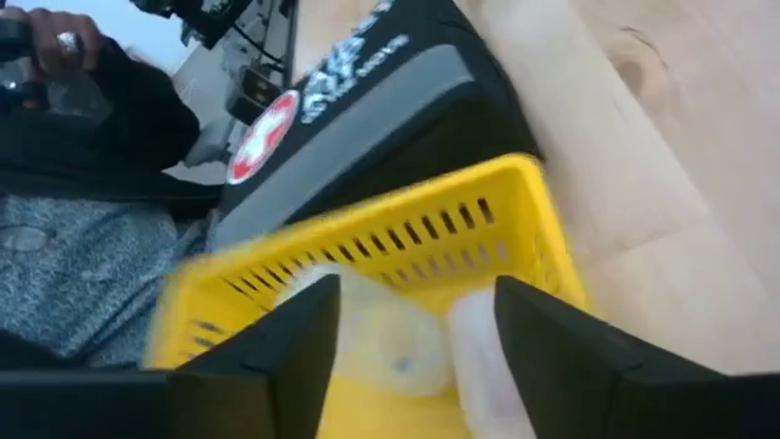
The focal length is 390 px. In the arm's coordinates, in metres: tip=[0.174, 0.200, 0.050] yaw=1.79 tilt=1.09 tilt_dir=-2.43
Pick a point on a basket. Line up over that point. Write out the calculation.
Basket: pixel (365, 249)
Going straight down, the gripper lands at: (534, 336)
Gap right in the picture ≈ -0.047 m
Gap up in the picture ≈ 0.035 m
Picture right, in the arm's axes = (cos(yaw), sin(yaw)) = (cos(1.79), sin(1.79)) = (-0.217, 0.976)
Picture up, in the arm's axes = (-sin(yaw), cos(yaw)) = (-0.976, -0.217)
Move = gap right * picture right + gap up * picture up = -0.047 * (-0.217, 0.976) + 0.035 * (-0.976, -0.217) = (-0.024, -0.053) m
New position = tip + move = (0.174, 0.200) + (-0.024, -0.053) = (0.150, 0.147) m
Length of the move = sqrt((-0.024)^2 + (-0.053)^2) = 0.058 m
Lined up before the move (within 0.02 m)? 0.058 >= 0.02, so no
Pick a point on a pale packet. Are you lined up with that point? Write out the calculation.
Pale packet: pixel (371, 342)
Going straight down, the gripper lands at: (534, 336)
Gap right in the picture ≈ -0.041 m
Gap up in the picture ≈ -0.004 m
Picture right, in the arm's axes = (cos(yaw), sin(yaw)) = (cos(1.79), sin(1.79)) = (-0.217, 0.976)
Picture up, in the arm's axes = (-sin(yaw), cos(yaw)) = (-0.976, -0.217)
Move = gap right * picture right + gap up * picture up = -0.041 * (-0.217, 0.976) + (-0.004) * (-0.976, -0.217) = (0.013, -0.039) m
New position = tip + move = (0.174, 0.200) + (0.013, -0.039) = (0.187, 0.161) m
Length of the move = sqrt(0.013^2 + (-0.039)^2) = 0.041 m
Lined up (within 0.02 m)? 0.041 >= 0.02, so no
